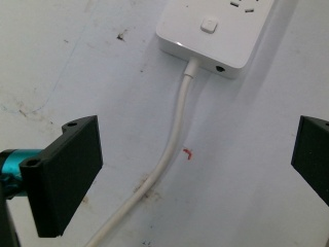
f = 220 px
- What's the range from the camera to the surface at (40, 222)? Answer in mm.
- 70 millimetres
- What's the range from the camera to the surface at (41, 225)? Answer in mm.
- 70 millimetres
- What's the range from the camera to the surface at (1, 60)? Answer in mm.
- 246 millimetres
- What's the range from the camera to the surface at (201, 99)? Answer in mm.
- 216 millimetres
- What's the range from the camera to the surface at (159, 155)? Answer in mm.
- 216 millimetres
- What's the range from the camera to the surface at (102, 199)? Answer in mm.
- 218 millimetres
